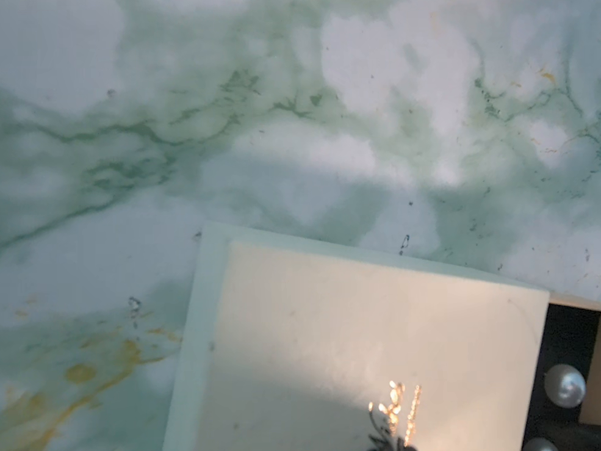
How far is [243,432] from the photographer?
8.0cm

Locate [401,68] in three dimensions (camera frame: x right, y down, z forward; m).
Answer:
(0.032, -0.046, 0.125)

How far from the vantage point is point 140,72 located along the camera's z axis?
10.3 cm

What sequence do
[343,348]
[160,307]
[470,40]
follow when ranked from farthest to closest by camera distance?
[470,40], [160,307], [343,348]

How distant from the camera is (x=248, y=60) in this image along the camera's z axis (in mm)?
111

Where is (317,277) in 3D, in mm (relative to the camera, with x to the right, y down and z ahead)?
(4, 10, 83)

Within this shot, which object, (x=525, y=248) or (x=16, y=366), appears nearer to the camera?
(x=16, y=366)

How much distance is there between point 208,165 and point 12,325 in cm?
5.2

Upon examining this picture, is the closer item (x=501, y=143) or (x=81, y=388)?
(x=81, y=388)

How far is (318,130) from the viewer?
0.388ft

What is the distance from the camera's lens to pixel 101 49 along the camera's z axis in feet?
0.331

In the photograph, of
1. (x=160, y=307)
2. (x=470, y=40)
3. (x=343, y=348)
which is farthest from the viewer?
(x=470, y=40)

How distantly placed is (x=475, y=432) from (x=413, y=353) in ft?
0.108

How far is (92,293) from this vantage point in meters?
0.103

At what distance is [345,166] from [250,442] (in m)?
0.073

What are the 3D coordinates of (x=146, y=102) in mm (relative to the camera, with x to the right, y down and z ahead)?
(-34, -26, 104)

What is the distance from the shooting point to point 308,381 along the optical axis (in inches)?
3.30

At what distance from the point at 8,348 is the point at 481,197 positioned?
5.38 inches

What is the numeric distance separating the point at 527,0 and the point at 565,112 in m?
0.044

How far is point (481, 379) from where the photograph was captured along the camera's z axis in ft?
0.330

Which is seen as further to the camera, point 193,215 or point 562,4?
point 562,4

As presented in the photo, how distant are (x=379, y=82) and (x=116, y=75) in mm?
68

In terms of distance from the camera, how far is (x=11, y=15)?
0.096 meters
